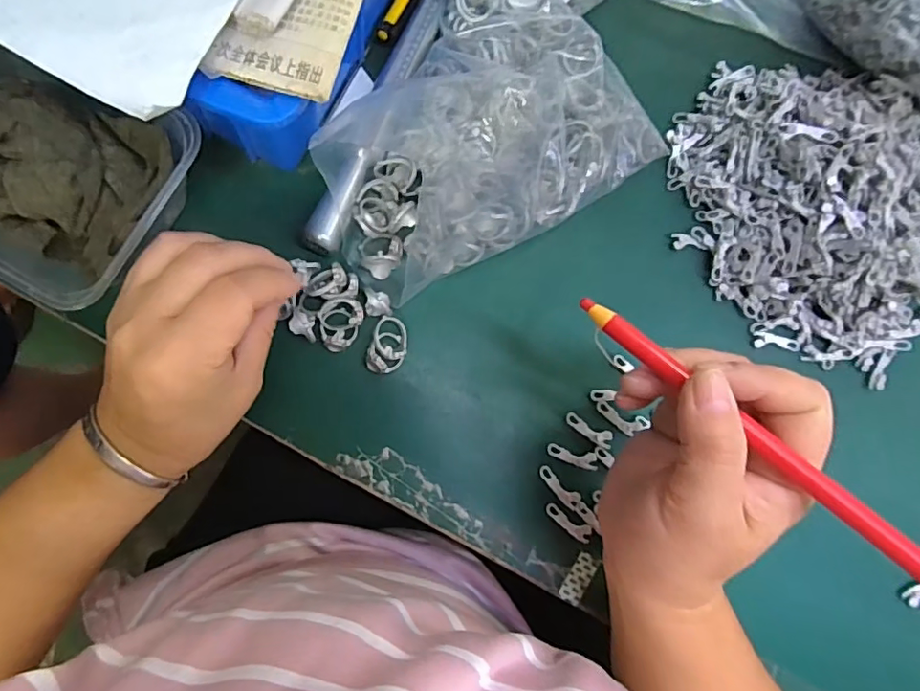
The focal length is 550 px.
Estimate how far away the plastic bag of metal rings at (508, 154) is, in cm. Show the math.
Endpoints: (304, 235), (605, 50)
Physical size ≈ 20.1 cm
Apparent size = √((605 − 304)² + (235 − 50)²) = 353 px
Distance = focal length × physical size ÷ apparent size = 550 × 20.1 ÷ 353 = 31.3 cm
